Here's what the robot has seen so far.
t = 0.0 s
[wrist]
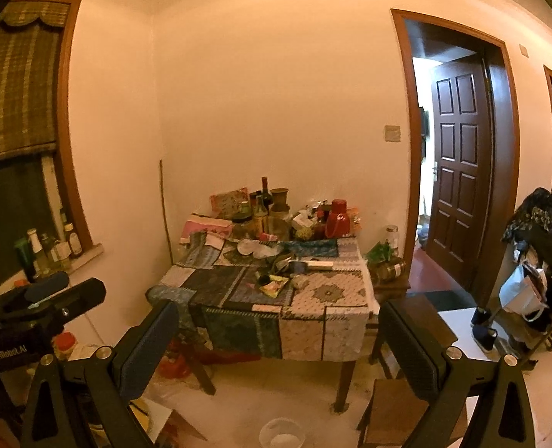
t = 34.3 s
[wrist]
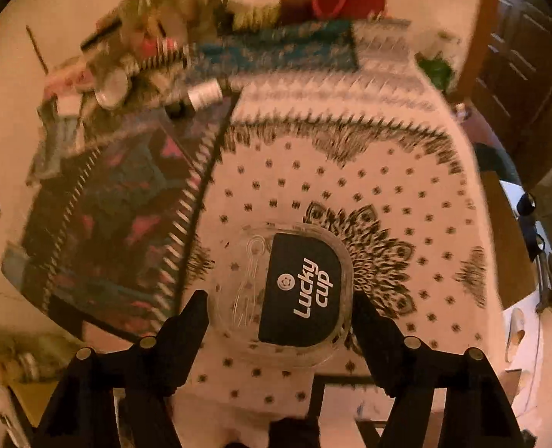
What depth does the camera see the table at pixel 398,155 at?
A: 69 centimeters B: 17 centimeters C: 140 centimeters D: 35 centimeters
B

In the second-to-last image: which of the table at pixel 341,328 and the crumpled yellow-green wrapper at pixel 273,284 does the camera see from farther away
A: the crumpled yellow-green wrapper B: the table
A

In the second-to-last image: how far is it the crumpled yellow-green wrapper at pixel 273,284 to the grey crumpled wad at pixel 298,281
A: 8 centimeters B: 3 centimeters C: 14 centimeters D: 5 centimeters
A

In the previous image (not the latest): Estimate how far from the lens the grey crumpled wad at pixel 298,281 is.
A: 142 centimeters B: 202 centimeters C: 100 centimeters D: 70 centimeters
D

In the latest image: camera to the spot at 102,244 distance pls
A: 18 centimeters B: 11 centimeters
A

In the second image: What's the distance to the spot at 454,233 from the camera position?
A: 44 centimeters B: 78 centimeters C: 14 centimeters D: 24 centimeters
C

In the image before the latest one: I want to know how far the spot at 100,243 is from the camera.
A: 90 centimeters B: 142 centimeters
A

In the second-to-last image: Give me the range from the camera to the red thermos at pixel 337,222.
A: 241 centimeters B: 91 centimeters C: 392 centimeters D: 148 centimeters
B

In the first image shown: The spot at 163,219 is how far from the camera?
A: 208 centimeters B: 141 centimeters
B

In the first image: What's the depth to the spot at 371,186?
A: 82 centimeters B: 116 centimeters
B

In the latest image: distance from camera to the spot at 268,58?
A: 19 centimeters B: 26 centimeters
B

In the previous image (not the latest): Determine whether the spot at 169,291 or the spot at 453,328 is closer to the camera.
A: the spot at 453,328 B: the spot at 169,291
B

